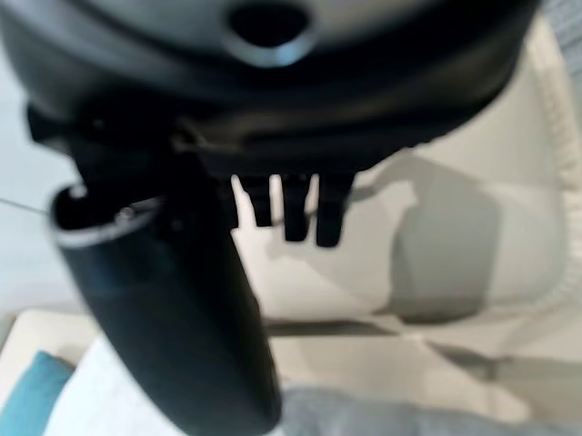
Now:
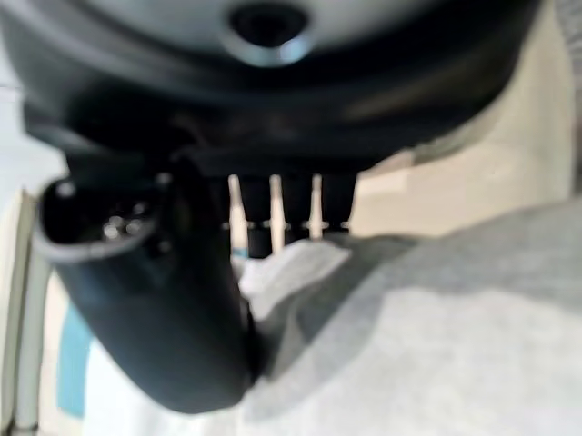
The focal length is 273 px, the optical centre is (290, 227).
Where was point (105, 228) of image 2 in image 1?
moved
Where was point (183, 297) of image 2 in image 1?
on the gripper
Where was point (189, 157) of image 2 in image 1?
on the gripper
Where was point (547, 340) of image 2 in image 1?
out of view
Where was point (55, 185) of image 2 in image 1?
on the gripper
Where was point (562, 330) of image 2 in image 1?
out of view
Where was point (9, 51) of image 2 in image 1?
on the gripper
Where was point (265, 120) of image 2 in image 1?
on the gripper
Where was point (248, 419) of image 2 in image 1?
out of view
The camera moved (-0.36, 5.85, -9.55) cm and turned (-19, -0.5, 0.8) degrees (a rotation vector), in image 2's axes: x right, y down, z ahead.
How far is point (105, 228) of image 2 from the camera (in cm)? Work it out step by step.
Same point in image 1: it moved, so can't triangulate
Depth ~ 6.0 cm
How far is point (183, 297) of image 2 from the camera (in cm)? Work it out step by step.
Same point in image 1: it moves with the camera, so can't triangulate
Depth ~ 6.2 cm
